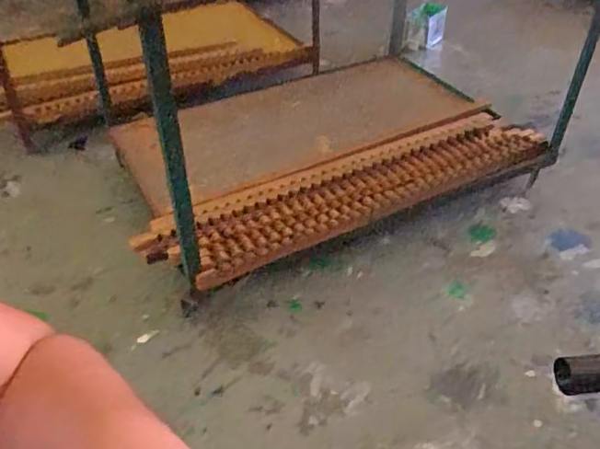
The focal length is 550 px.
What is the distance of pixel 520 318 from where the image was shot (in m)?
1.080

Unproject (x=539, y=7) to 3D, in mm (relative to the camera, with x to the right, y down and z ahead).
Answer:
(799, -723, 1850)

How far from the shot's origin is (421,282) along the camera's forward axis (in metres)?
1.172

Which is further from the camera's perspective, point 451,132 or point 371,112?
point 371,112

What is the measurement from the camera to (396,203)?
1.176 metres

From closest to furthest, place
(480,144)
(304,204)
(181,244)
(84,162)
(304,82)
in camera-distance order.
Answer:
(181,244) → (304,204) → (480,144) → (84,162) → (304,82)

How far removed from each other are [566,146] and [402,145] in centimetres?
52.4

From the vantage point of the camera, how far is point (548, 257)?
3.989 ft

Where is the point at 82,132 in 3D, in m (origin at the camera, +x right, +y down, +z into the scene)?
(-0.582, -0.247, 1.483)

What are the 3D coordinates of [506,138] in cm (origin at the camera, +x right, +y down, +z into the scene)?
(49.5, -20.6, 133.0)

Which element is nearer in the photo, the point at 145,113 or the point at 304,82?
the point at 145,113

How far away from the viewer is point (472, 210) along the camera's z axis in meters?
1.297

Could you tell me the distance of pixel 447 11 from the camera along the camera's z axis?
1.873 m

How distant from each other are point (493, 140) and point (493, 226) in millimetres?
212

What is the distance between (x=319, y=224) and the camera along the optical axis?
112.8 centimetres

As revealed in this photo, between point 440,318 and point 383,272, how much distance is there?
0.153 metres

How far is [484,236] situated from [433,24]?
3.029ft

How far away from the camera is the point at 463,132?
1.335m

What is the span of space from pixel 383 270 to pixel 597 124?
2.725ft

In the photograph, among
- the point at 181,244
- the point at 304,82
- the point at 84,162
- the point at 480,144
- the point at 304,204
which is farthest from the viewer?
the point at 304,82

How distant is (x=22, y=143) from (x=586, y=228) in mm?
1439

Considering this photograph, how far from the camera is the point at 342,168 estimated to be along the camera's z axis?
123.7 cm

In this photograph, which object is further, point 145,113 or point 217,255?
point 145,113
